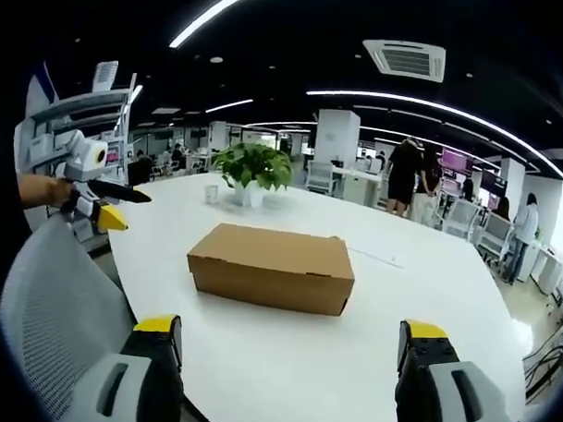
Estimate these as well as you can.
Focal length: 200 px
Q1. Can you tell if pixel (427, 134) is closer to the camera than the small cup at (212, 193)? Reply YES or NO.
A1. NO

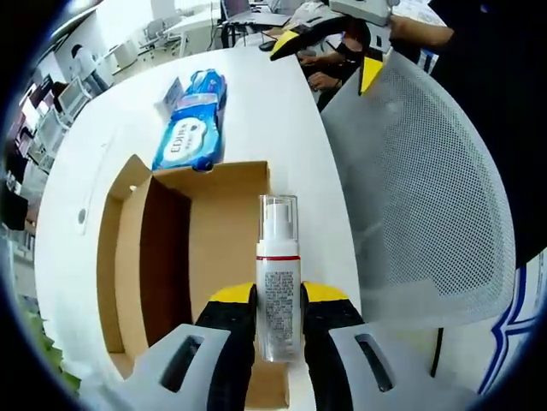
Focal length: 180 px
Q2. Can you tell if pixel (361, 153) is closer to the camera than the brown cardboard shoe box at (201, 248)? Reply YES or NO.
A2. NO

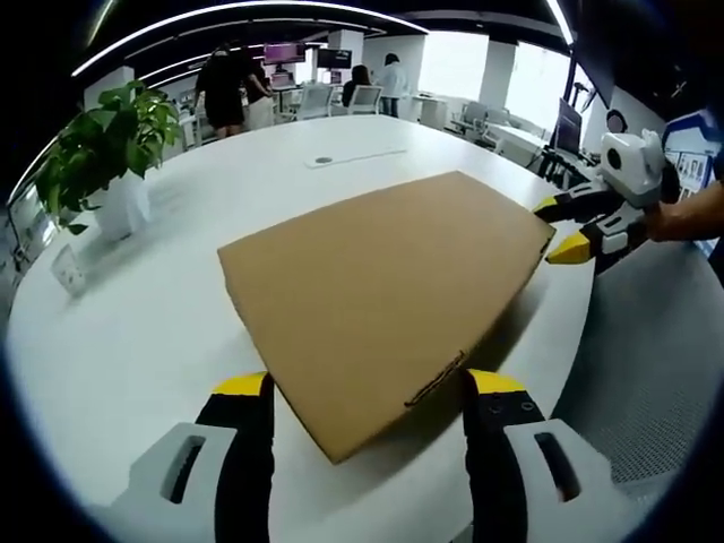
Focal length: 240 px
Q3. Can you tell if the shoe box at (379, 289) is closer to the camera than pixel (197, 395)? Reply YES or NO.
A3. YES

